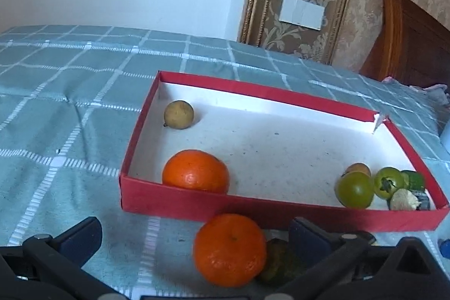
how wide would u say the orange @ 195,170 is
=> Approx. 0.027 meters.
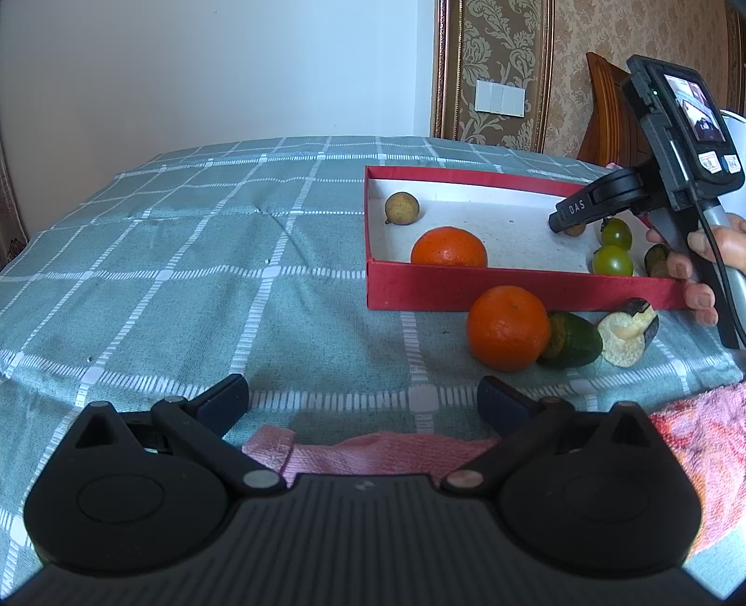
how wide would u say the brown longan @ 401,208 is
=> Approx. 0.030 meters.
